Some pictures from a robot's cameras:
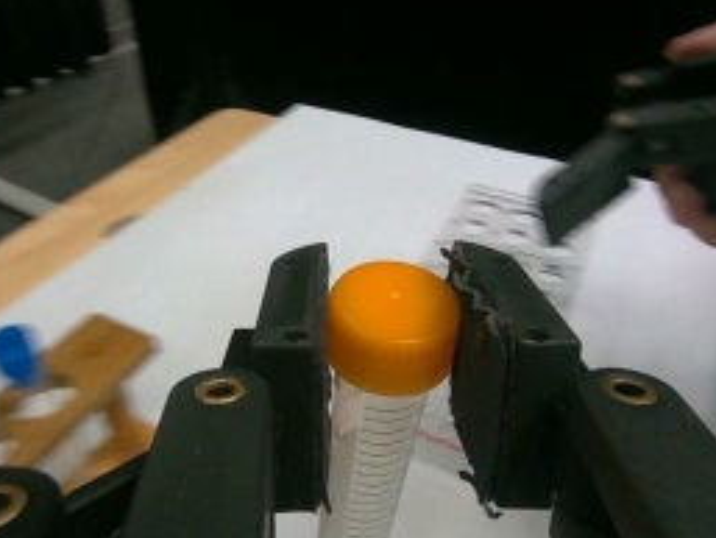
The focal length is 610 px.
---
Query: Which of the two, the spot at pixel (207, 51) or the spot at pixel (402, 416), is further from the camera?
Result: The spot at pixel (207, 51).
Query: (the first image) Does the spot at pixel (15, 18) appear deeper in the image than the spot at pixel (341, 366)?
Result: Yes.
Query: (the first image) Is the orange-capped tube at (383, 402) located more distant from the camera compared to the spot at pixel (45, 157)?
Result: No.
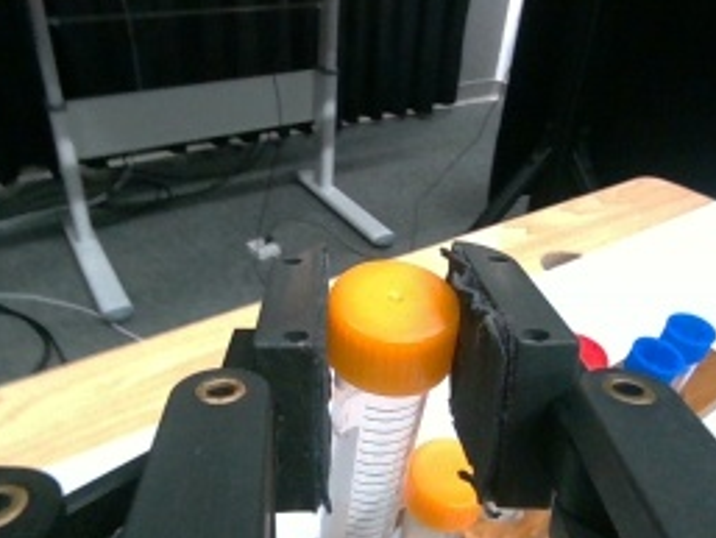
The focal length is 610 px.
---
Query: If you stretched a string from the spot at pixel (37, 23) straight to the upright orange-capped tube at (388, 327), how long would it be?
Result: Approx. 149.9 cm.
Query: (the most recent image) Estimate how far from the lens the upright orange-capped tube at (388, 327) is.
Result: Approx. 9.0 cm.
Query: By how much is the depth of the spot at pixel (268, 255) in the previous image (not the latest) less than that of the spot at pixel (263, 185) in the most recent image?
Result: 158.3 cm.
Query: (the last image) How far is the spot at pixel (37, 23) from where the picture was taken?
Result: Approx. 129.4 cm.
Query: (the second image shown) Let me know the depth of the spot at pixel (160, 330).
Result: Approx. 135.9 cm.
